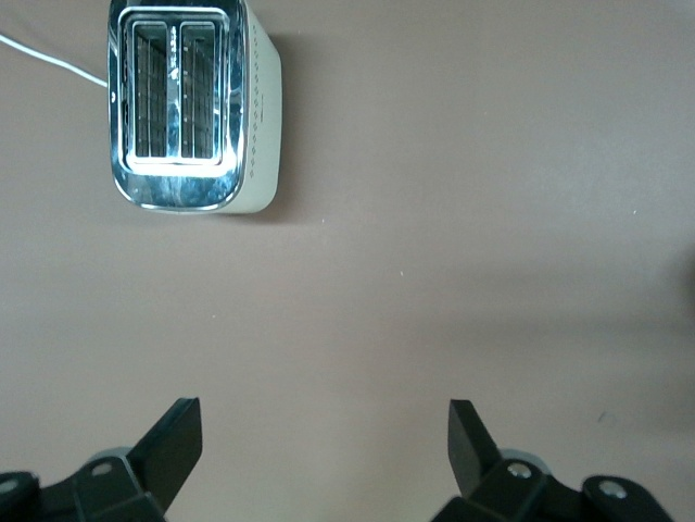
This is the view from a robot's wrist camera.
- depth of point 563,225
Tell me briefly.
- Looks like 604 mm.
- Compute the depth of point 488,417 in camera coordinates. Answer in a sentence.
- I'd say 643 mm.
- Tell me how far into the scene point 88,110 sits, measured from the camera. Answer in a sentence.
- It's 634 mm away.
